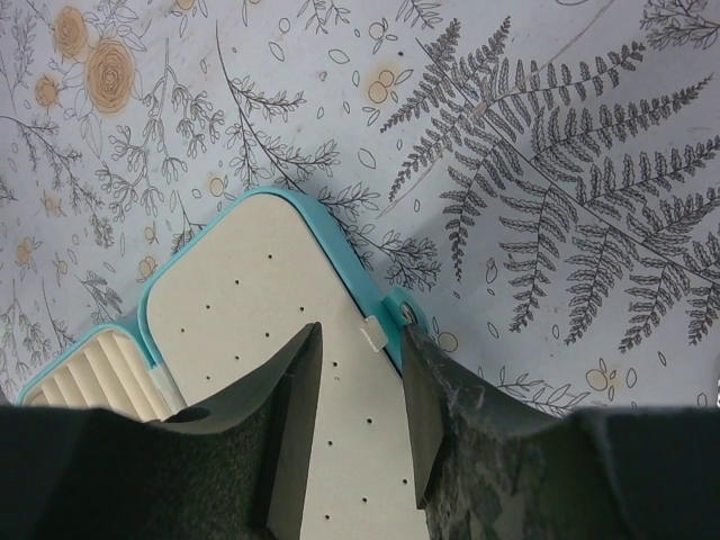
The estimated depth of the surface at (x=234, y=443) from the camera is 4.8 cm.
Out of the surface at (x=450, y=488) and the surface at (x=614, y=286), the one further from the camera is the surface at (x=614, y=286).
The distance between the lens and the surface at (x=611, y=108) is 14.7 cm.
